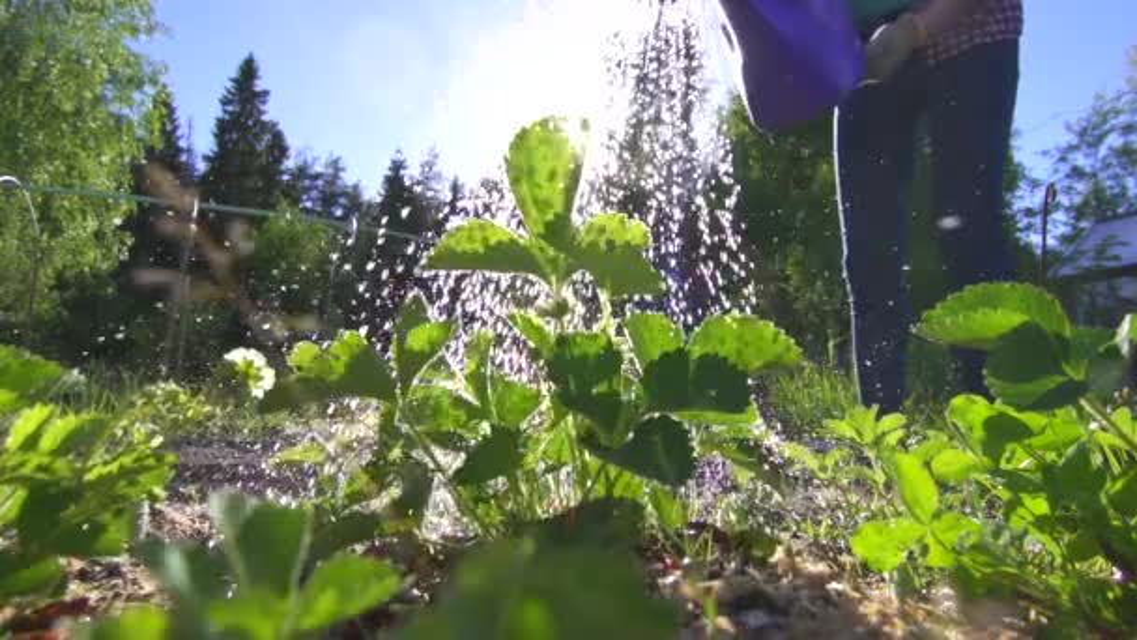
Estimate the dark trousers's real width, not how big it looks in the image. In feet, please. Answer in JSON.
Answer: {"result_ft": 1.3}
